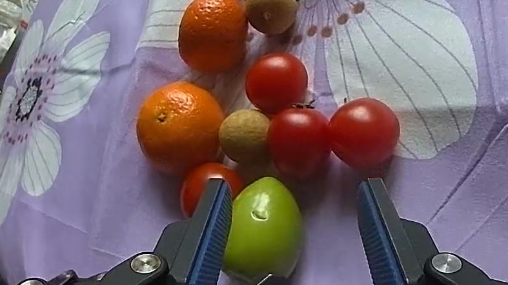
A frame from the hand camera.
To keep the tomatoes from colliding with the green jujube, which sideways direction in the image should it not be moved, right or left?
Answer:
left
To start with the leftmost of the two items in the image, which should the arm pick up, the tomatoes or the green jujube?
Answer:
the green jujube
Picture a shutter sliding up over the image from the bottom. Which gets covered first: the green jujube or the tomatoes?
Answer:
the green jujube
